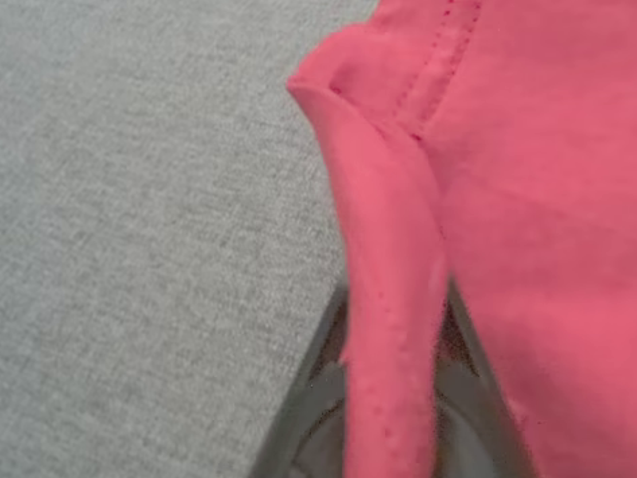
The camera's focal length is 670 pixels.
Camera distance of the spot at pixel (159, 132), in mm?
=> Approx. 187 mm.
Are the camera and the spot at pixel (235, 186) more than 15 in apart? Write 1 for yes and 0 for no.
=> 0
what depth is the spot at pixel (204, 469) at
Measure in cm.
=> Approx. 13.0 cm.
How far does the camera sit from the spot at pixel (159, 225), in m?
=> Approx. 0.167 m.
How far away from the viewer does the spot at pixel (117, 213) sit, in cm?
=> Approx. 17.2 cm.
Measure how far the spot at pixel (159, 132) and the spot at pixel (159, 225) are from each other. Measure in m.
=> Approx. 0.033 m.
